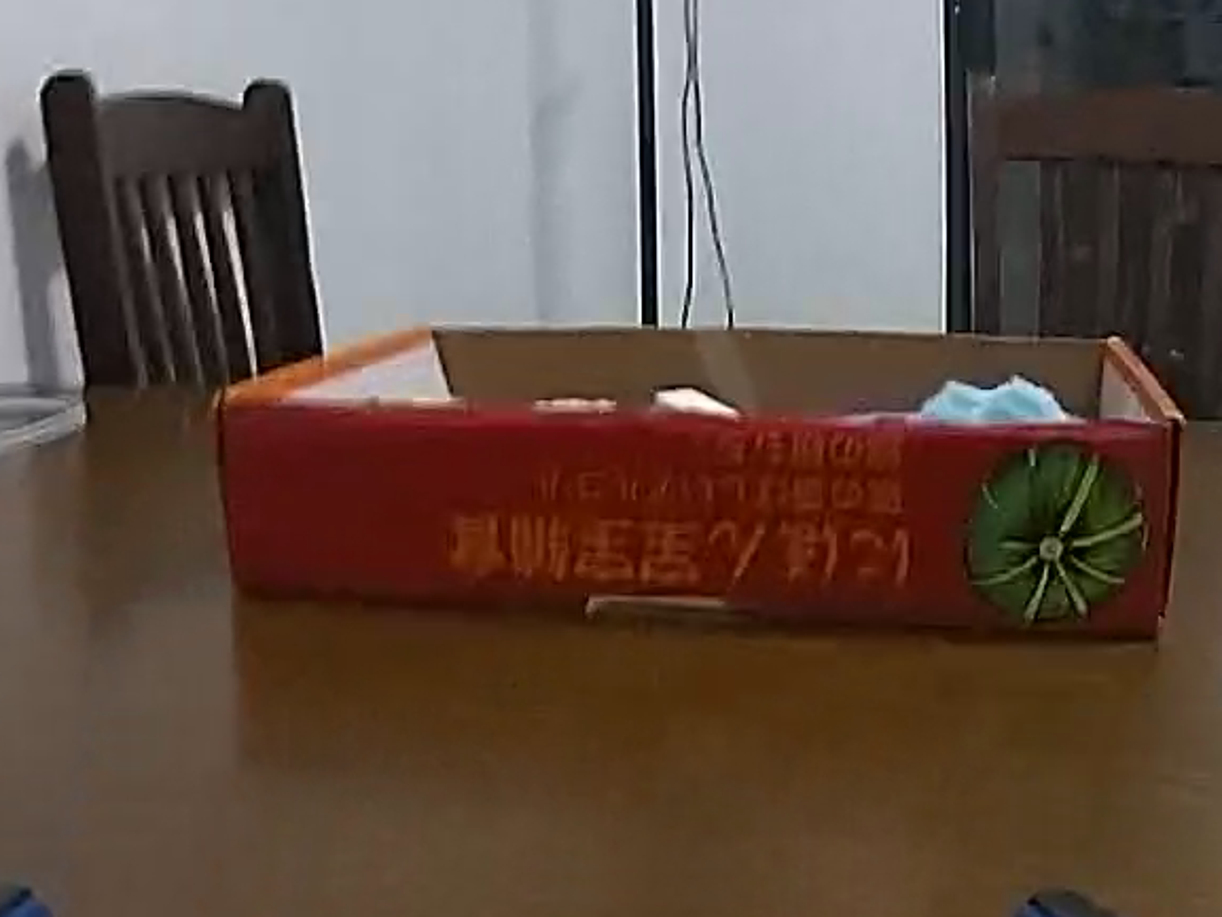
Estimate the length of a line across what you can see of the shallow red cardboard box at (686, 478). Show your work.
Actual size ≈ 32.6 cm
Edge pixels: (218, 467), (1185, 491)
Apparent size = sqrt((1185 - 218)^2 + (491 - 467)^2) = 967 px
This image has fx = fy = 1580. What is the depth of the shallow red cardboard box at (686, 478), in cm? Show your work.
Distance from the camera = focal length * actual size / apparent size = 1580 * 32.6 / 967 = 53.3 cm
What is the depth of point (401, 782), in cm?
39.4
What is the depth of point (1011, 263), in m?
1.46
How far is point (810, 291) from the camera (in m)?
2.20
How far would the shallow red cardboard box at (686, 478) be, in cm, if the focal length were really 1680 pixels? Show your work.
Distance from the camera = focal length * actual size / apparent size = 1680 * 32.6 / 967 = 56.6 cm
